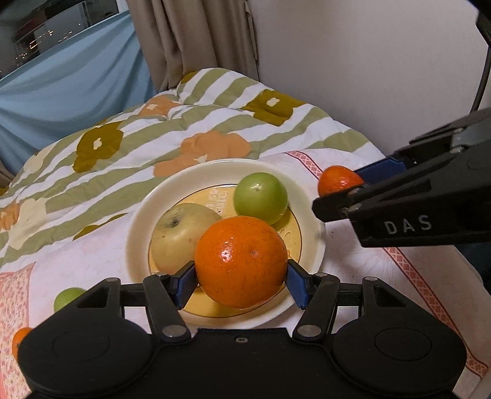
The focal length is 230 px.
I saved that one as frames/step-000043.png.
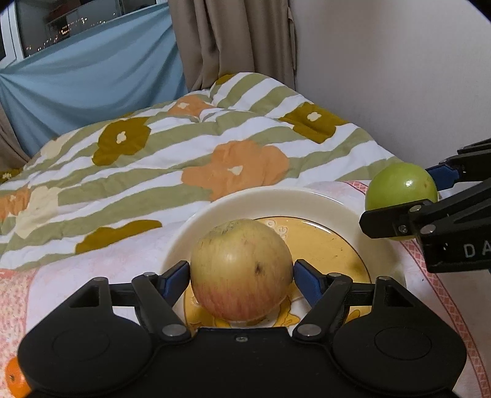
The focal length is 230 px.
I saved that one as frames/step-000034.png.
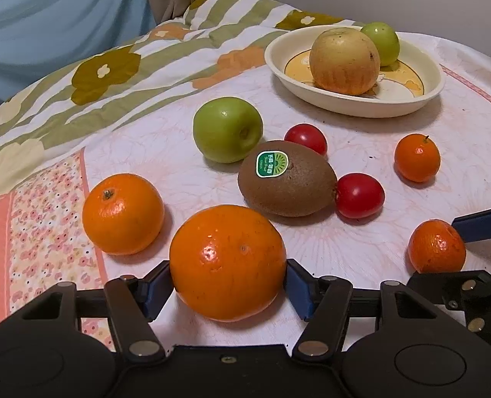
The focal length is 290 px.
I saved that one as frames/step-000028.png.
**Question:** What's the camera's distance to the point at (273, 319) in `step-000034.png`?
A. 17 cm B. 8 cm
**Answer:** A

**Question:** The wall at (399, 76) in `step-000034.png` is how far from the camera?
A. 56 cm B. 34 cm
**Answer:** A

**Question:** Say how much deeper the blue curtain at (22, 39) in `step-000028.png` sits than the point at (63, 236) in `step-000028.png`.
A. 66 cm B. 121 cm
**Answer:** A

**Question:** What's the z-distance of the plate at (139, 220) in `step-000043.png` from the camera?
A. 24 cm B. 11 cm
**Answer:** A

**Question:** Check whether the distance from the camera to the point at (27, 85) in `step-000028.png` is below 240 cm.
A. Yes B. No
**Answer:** A

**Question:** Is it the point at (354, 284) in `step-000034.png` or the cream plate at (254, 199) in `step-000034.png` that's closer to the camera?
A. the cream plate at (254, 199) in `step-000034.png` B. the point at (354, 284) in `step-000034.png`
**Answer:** B

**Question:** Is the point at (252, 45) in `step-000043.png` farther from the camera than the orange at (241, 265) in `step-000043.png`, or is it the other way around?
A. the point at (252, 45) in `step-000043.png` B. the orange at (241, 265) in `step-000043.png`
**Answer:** A

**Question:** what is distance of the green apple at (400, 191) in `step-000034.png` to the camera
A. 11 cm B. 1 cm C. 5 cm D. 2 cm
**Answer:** A

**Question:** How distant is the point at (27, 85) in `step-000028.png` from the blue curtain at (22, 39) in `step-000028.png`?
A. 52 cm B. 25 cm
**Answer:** B

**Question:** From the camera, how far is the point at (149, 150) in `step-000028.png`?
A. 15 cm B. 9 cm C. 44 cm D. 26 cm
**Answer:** D

